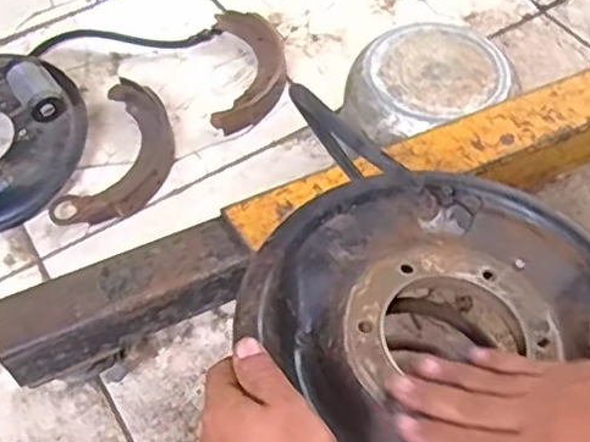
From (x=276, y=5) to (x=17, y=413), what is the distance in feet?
2.250

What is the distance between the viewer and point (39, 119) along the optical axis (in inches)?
36.37

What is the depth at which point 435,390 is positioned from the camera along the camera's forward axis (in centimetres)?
42.8

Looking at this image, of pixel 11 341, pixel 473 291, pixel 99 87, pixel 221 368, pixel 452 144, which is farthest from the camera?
pixel 99 87

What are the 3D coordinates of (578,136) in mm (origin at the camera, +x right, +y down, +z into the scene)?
(292, -87, 754)

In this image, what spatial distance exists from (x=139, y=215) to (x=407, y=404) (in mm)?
541

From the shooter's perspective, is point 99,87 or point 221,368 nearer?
point 221,368

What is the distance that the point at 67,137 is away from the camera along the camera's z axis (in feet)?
3.079

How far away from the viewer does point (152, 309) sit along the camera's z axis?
26.30 inches

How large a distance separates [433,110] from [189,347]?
0.376 metres

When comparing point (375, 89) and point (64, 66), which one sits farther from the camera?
point (64, 66)

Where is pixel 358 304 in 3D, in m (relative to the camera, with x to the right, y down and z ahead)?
(0.041, 0.054, 0.482)

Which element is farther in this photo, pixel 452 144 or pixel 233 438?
pixel 452 144

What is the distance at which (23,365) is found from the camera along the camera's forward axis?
0.654 meters

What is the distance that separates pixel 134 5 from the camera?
1136 millimetres

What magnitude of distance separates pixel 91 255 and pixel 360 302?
487mm

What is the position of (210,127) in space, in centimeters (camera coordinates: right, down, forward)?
(-11.1, -12.3, 97.3)

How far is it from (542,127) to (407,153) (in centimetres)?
14.5

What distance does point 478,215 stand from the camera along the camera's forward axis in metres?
0.542

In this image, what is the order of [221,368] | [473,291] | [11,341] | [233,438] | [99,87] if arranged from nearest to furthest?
[233,438] < [221,368] < [473,291] < [11,341] < [99,87]

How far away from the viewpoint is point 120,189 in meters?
0.892

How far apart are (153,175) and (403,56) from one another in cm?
33.7

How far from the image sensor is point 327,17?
109.8 centimetres
